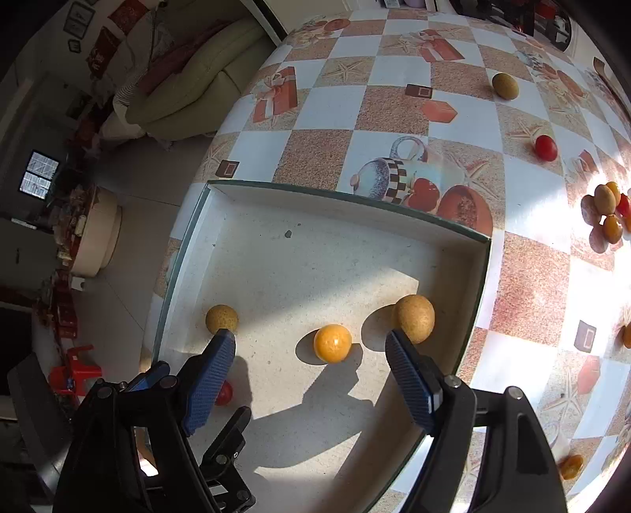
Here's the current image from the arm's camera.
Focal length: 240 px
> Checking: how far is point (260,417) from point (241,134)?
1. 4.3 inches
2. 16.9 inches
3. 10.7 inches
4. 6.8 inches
3
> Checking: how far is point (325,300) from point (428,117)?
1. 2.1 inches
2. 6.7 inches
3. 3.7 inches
2
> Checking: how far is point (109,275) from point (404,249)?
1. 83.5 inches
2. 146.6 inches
1
